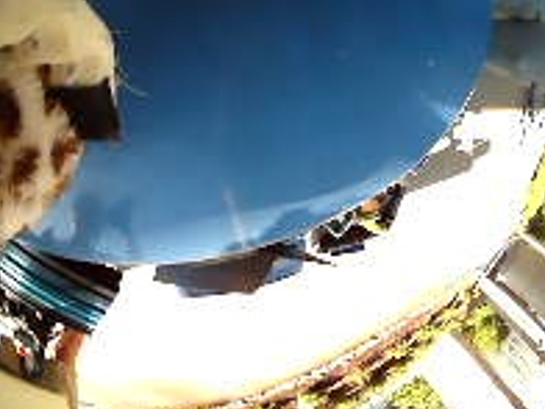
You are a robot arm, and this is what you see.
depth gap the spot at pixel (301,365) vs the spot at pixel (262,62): 2.77 m.
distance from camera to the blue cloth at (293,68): 0.16 m.
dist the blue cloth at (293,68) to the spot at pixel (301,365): 3.96 m.
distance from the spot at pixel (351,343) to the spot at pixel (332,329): 0.98 m.
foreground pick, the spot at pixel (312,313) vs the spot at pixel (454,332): The spot at pixel (312,313).
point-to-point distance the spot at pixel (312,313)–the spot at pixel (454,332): 4.94 m.
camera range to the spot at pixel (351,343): 3.24 m.
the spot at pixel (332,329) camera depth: 2.78 m.
